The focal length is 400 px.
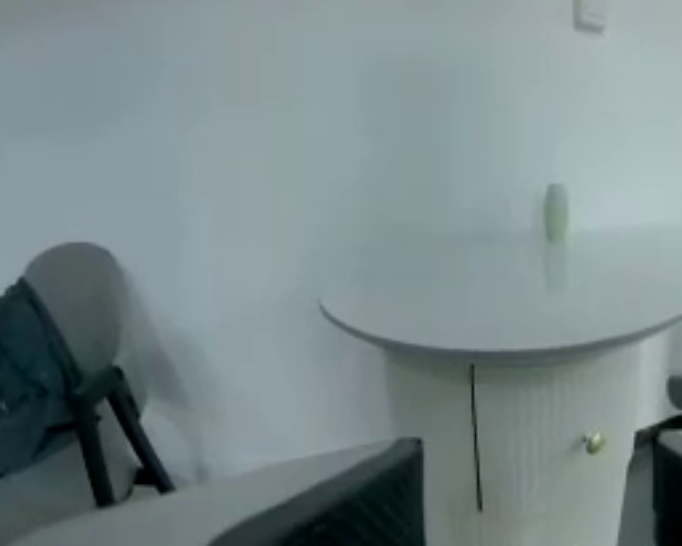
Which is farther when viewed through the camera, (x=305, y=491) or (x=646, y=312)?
(x=646, y=312)

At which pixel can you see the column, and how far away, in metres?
(518,526), 0.432 metres

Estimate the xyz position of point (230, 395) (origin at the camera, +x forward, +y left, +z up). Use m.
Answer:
(0.982, 0.261, -0.276)

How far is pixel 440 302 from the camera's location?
17.59 inches

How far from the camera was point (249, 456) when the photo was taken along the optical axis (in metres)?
1.018

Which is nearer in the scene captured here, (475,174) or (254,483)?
(254,483)

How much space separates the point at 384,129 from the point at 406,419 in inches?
23.14

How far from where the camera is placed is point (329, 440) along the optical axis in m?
1.000

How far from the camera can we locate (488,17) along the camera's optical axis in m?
0.766

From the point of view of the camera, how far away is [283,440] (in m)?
1.003

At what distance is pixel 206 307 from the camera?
0.938 meters

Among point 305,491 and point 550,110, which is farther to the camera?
point 550,110

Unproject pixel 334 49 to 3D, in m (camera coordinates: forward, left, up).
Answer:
(0.808, 0.042, 0.463)

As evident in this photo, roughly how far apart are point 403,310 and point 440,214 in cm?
48.9

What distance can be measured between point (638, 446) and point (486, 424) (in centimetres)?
104.8

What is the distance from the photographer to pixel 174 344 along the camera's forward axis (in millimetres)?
961

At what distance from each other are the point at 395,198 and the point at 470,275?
363 millimetres

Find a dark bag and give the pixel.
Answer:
(25, 395)

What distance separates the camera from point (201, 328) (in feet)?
3.114
